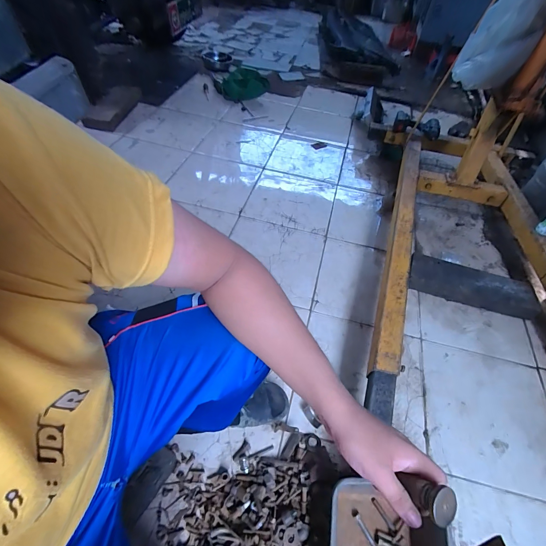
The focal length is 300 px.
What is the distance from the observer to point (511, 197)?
127.1cm

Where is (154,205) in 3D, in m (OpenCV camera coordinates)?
(-0.104, -0.058, 0.269)

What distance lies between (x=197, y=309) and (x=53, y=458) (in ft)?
0.779

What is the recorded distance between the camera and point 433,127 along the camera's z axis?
147.8 cm

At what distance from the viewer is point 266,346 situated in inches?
14.57

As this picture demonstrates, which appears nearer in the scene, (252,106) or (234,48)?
(252,106)

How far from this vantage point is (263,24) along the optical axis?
218.1cm

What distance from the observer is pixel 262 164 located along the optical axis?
150.6 centimetres

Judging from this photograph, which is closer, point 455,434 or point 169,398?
point 169,398

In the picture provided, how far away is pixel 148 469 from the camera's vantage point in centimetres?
56.7

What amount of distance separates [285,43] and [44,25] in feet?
4.798

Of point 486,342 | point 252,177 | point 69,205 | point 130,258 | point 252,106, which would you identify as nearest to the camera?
point 69,205

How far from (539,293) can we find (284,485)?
121.1 cm

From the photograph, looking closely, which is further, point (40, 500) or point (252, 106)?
point (252, 106)

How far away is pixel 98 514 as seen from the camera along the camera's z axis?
0.365m

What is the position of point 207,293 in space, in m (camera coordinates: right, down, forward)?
(-0.086, 0.029, 0.398)

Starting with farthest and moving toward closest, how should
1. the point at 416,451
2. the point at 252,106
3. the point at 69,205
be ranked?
the point at 252,106
the point at 416,451
the point at 69,205

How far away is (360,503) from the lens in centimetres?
70.3

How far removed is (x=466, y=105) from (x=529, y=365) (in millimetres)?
1924

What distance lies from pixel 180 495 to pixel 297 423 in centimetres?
33.0

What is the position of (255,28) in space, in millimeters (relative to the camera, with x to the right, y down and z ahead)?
(-120, -1780, 2240)

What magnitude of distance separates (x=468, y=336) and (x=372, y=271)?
41.0 cm

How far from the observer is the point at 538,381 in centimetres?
91.0
